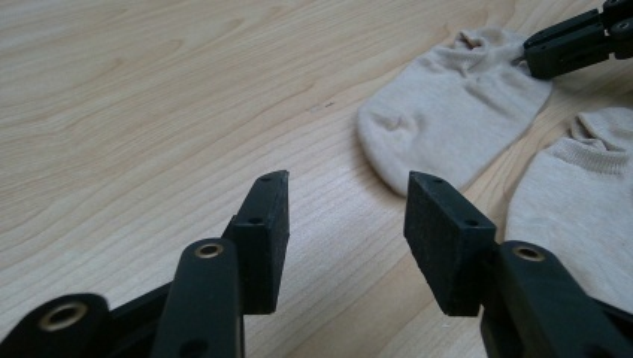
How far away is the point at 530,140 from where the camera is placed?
0.629 feet

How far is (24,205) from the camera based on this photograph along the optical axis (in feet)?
0.501

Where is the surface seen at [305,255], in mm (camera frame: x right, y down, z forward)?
(-5, 34, 145)

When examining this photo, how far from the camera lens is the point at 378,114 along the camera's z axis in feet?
0.644

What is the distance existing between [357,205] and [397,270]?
3.7 centimetres

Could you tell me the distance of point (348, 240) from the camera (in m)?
0.150

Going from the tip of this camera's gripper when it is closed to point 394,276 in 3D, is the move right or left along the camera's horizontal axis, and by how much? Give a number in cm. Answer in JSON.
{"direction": "right", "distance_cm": 2.5}

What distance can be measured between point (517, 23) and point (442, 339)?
0.872 ft

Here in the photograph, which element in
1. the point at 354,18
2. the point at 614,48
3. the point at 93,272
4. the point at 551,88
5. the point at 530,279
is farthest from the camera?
the point at 354,18

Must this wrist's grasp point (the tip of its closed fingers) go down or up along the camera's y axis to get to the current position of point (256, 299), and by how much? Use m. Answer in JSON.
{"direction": "down", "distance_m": 0.022}

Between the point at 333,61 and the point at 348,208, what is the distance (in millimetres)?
117

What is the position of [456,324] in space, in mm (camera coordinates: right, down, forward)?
(57, 59, 131)

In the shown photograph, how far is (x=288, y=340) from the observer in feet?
0.410

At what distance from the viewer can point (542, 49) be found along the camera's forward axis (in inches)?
8.25

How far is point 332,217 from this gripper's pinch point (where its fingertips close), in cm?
4.4

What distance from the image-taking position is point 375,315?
5.18 inches

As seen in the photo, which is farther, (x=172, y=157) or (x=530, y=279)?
(x=172, y=157)

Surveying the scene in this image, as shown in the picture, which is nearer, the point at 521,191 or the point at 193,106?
the point at 521,191

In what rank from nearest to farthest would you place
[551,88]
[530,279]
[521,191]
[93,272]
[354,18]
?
[530,279] < [93,272] < [521,191] < [551,88] < [354,18]

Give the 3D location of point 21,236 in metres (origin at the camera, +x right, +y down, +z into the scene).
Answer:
(-0.132, 0.026, 0.144)

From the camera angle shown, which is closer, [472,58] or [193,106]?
[193,106]

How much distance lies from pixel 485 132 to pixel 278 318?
0.517 feet

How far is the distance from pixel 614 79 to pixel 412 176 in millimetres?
235

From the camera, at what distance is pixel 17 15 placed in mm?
239

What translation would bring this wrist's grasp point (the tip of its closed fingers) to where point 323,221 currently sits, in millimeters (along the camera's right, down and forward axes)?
(-6, 13, 41)

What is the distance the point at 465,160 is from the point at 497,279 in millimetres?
126

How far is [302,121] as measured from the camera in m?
0.192
